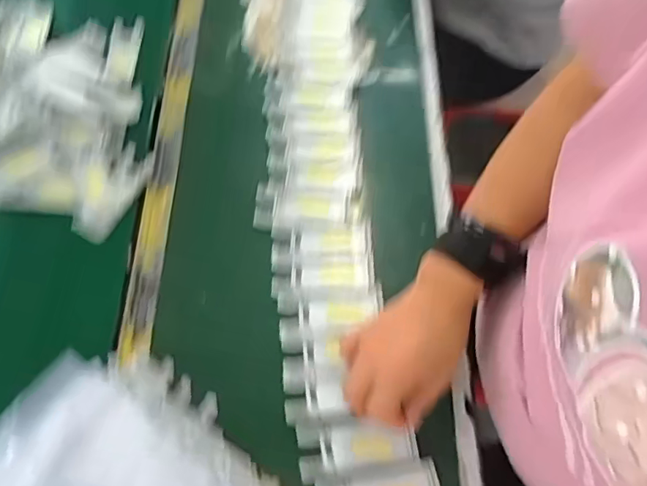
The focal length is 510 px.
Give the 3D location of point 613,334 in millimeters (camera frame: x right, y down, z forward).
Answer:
(132, 41, 234)

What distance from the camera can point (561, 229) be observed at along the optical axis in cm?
27.7

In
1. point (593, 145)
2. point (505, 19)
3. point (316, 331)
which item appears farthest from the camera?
point (505, 19)

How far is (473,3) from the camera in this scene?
2.675 feet

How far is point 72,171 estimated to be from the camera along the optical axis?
60.5 centimetres

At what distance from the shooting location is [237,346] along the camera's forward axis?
0.606 metres

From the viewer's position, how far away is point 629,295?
0.225 metres

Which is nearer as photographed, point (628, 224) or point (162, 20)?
point (628, 224)

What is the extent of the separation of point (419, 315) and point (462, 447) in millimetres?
170

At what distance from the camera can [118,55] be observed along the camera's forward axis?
2.263 feet

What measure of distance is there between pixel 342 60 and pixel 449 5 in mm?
260

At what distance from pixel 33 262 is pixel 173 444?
292 mm

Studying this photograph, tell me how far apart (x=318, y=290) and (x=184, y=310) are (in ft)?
0.555

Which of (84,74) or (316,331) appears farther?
(84,74)

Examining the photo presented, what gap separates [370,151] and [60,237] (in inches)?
14.37

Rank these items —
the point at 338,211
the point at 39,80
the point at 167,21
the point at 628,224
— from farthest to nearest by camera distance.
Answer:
the point at 167,21, the point at 39,80, the point at 338,211, the point at 628,224

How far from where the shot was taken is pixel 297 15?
71.9cm

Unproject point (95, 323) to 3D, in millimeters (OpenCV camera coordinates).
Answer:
(-259, 91, 582)

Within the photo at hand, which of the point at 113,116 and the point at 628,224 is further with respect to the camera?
the point at 113,116

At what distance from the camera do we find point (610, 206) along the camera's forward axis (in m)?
0.236

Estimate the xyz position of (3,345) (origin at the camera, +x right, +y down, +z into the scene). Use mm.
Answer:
(-338, 109, 542)

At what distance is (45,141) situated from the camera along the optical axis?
602 mm

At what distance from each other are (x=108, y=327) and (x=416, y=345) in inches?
14.54
